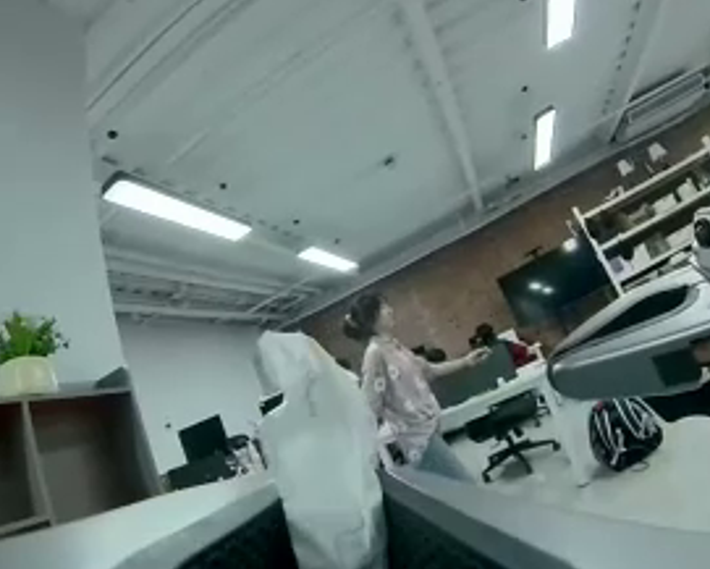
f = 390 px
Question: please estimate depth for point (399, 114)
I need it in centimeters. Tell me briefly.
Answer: Approximately 297 centimeters.

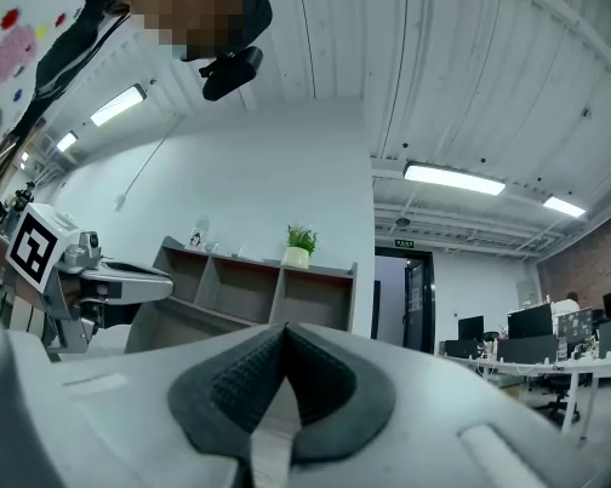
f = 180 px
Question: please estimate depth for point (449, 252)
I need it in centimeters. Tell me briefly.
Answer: Approximately 325 centimeters.

